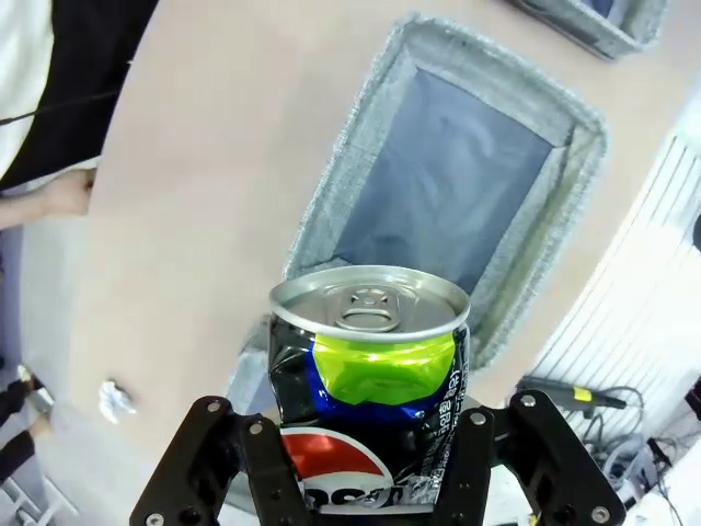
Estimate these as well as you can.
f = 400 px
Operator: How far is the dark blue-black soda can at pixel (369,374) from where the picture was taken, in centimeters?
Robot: Somewhere near 10.0 centimeters.
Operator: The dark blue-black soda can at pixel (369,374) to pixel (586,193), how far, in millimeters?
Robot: approx 309 millimeters
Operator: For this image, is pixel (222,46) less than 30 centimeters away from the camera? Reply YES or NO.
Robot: NO.
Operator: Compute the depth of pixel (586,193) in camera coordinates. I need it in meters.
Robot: The depth is 0.312 meters.
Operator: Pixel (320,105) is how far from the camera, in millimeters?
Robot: Estimated at 380 millimeters.
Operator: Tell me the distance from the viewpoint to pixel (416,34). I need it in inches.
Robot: Roughly 12.4 inches.
